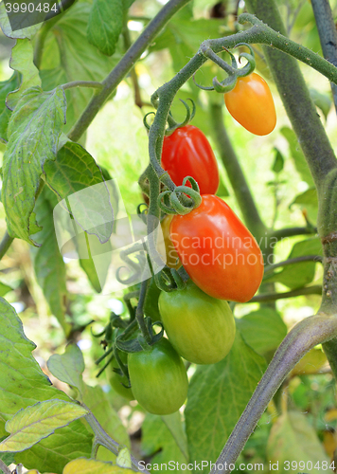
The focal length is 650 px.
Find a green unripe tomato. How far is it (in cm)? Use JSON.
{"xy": [197, 324], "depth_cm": 25.2}
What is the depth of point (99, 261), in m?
0.312
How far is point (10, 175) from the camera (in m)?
0.234
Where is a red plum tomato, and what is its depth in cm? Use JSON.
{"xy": [218, 250], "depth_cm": 24.0}
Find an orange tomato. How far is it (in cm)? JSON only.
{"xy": [252, 104], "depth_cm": 23.5}
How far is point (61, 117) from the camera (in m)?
0.236
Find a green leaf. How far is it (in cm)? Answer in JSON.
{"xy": [50, 259], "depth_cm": 35.5}
